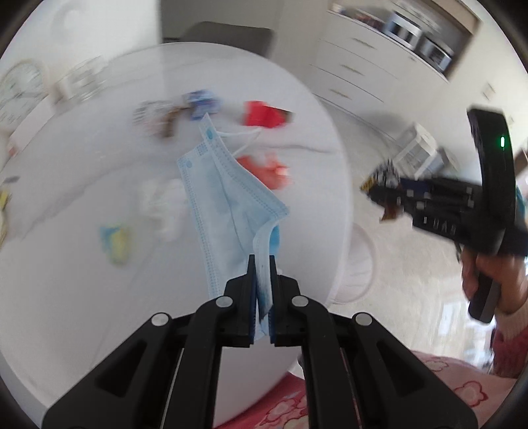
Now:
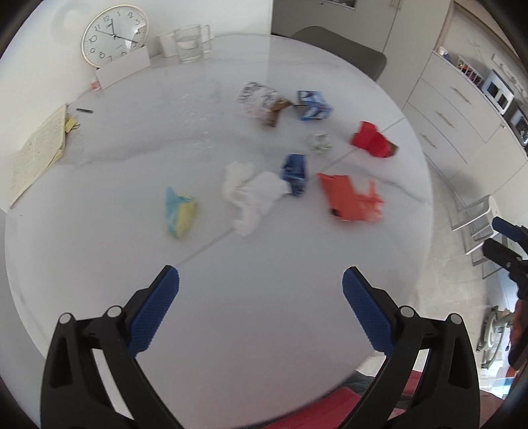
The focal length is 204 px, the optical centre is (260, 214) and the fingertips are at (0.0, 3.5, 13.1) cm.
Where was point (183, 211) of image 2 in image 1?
[118, 239]
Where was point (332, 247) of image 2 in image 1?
[249, 224]
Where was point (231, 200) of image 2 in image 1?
[150, 214]
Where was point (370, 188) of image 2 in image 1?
[269, 159]
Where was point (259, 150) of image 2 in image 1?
[165, 162]
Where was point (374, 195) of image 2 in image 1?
[274, 163]
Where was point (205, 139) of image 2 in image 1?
[117, 169]
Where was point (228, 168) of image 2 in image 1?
[141, 188]
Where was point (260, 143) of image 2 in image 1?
[164, 155]
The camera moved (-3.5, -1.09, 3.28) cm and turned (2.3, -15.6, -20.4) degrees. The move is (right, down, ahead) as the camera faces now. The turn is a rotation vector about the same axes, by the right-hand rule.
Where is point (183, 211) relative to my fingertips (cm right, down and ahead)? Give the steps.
Same point in image 1: (118, 239)
Lens distortion: too large to triangulate
Depth ≈ 23.6 cm
Right of the camera ≈ -9.3 cm
Down from the camera ≈ -0.4 cm
From the fingertips = (right, down, depth) - fingertips = (-9.3, -0.4, 23.6) - (0.0, 3.5, 13.1) = (-9.3, -3.9, 10.5) cm
Would the fingertips close on that exact spot? no
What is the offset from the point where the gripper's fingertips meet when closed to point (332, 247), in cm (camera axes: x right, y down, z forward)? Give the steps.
Same point in image 1: (249, 224)
Lens distortion: too large to triangulate
Depth ≈ 24.6 cm
Right of the camera ≈ 9.2 cm
Down from the camera ≈ 4.2 cm
From the fingertips = (right, down, depth) - fingertips = (9.2, 4.2, 24.6) - (0.0, 3.5, 13.1) = (9.2, 0.7, 11.5) cm
Would the fingertips close on that exact spot? no
